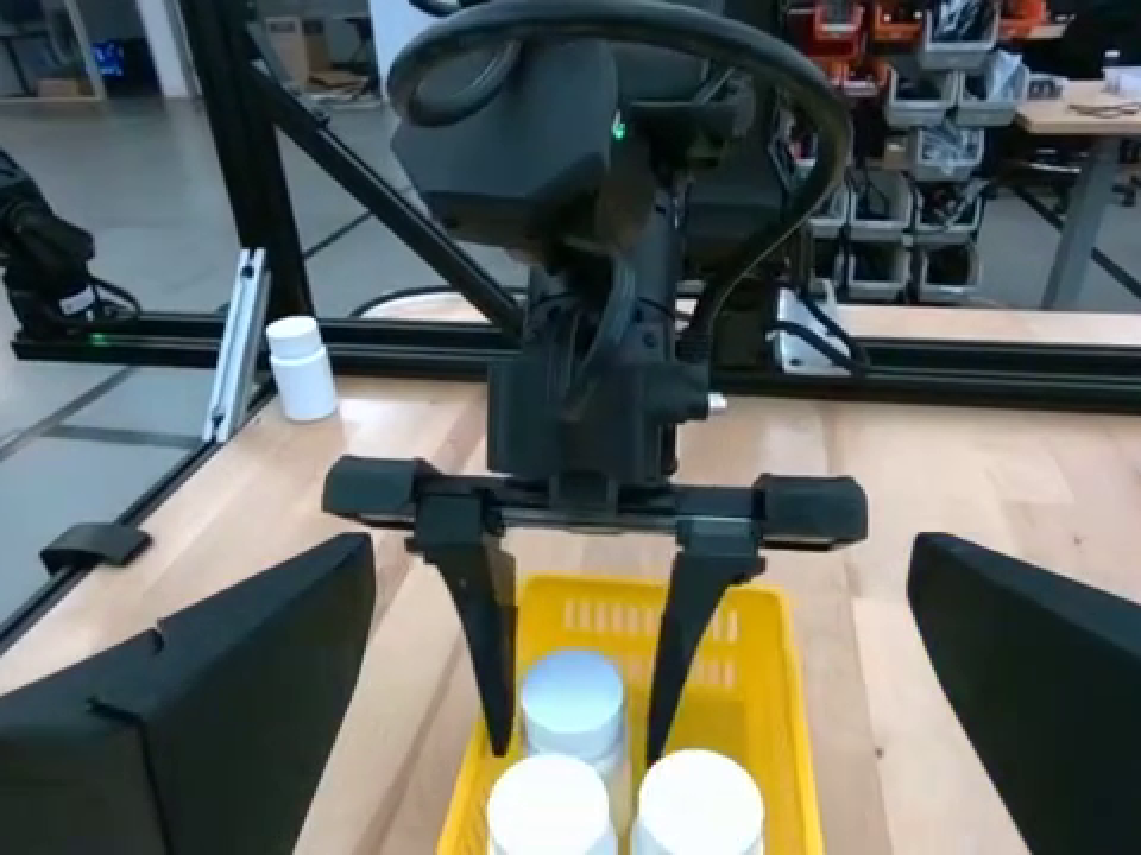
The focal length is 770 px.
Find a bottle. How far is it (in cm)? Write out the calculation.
Location: (700, 818)
Opposite edges: (638, 802), (761, 802)
Apparent size = 761 - 638 = 123 px
Real size ≈ 3.6 cm
Distance from the camera = focal length · real size / apparent size = 770 · 3.6 / 123 = 22.5 cm
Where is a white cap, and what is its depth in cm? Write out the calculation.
Location: (574, 687)
Opposite edges: (521, 706), (623, 706)
Apparent size = 623 - 521 = 102 px
Real size ≈ 3.4 cm
Distance from the camera = focal length · real size / apparent size = 770 · 3.4 / 102 = 25.7 cm
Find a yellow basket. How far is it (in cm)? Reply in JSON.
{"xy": [590, 613], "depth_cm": 32.7}
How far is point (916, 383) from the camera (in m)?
0.547
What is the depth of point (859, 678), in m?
0.348
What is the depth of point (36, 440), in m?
2.154
